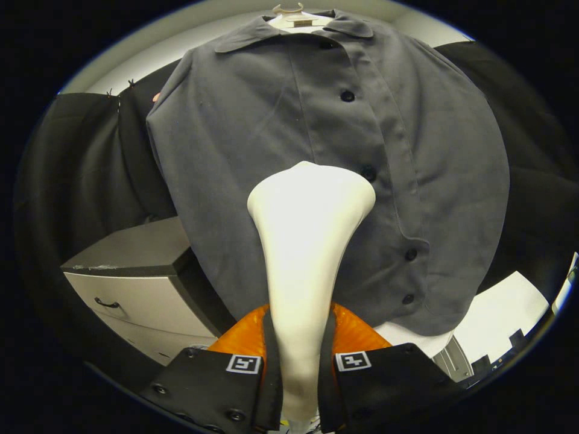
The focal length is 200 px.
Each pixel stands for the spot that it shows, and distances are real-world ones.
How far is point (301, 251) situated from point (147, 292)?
0.26 metres

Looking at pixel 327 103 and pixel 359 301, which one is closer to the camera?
pixel 327 103

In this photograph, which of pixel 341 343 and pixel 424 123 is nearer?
pixel 341 343

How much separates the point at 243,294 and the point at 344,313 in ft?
0.37

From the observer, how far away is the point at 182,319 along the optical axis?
0.734 feet

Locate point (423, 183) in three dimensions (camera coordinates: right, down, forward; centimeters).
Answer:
(14.2, -4.3, 17.2)

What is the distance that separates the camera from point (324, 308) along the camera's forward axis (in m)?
0.10

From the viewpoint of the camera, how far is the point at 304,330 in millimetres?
93

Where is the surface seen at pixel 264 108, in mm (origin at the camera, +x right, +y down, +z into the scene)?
(-26, -126, 169)

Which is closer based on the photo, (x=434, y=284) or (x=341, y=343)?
(x=341, y=343)

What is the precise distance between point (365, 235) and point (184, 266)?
0.22 metres

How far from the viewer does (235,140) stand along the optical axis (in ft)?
0.58

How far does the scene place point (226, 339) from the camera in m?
0.08

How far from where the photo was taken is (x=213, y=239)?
17.8 centimetres

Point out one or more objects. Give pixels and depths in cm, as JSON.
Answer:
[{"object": "grey shirt", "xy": [335, 137], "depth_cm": 16.9}, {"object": "white steamer", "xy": [307, 240], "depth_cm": 11.8}, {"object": "drawer cabinet", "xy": [138, 283], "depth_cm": 20.6}]

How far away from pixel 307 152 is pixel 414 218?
0.13m

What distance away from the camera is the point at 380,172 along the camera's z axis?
0.17m

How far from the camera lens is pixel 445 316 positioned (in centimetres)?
18.2
